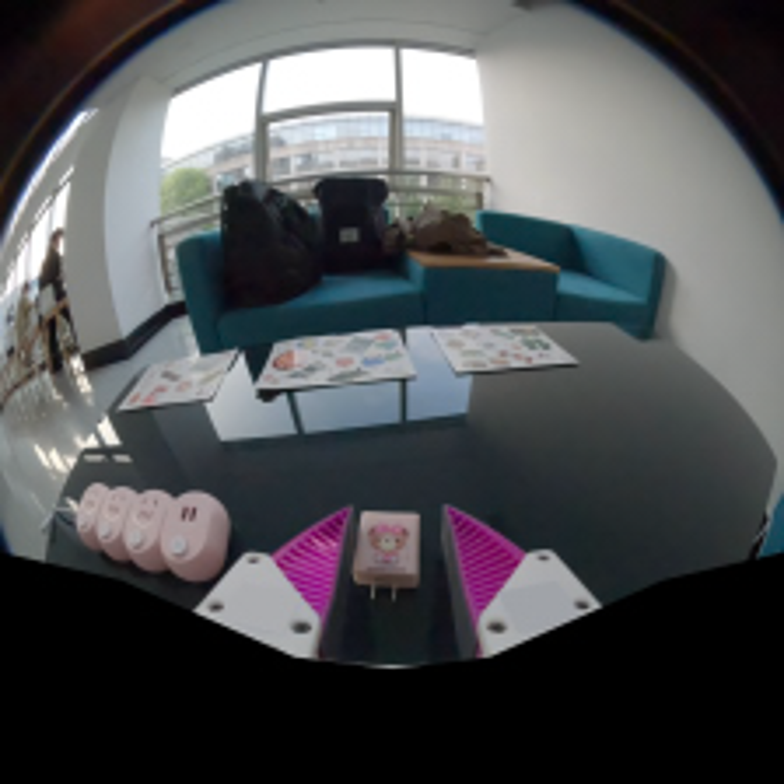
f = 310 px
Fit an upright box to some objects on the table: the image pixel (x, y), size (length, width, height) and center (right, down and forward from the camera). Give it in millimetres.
- pink charger: [194, 533], [66, 54, 35], [-143, 113, 173] mm

